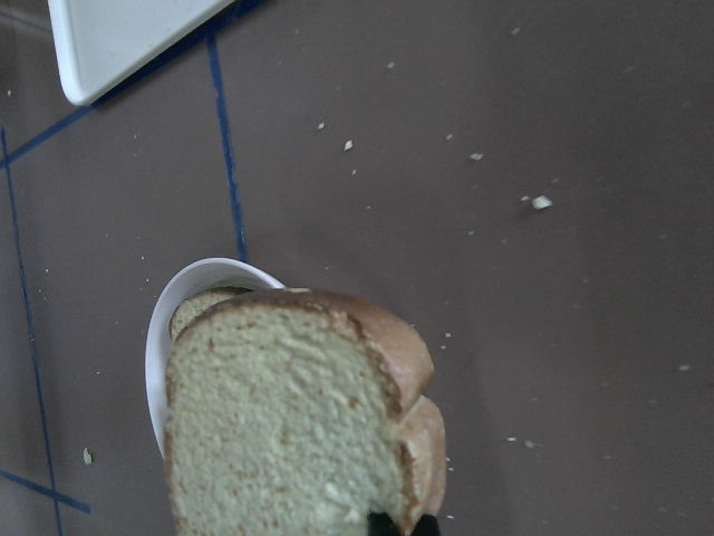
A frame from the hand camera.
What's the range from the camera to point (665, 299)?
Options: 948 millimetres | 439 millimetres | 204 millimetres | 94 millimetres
204 millimetres
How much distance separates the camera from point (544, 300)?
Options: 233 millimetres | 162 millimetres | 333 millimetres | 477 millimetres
233 millimetres
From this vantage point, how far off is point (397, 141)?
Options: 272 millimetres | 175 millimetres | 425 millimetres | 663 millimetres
272 millimetres
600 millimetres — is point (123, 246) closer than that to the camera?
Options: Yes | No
Yes
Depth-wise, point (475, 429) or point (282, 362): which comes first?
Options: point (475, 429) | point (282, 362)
point (282, 362)
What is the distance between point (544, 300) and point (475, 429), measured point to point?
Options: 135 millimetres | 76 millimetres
76 millimetres
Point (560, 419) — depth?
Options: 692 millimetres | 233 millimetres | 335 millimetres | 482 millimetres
233 millimetres
